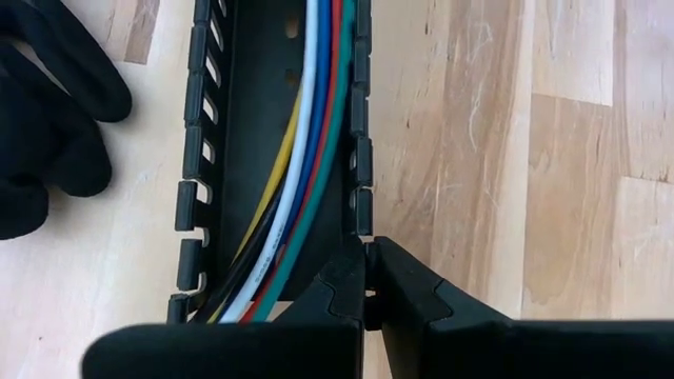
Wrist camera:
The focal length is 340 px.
depth reading for the black glove seen at x=42, y=116 (cm): 12.6
depth reading for the spot at x=357, y=242 (cm): 9.8
more distant of the spot at x=261, y=170 / the spot at x=372, y=258: spot at x=261, y=170
depth to the spot at x=509, y=113 (cm): 16.3
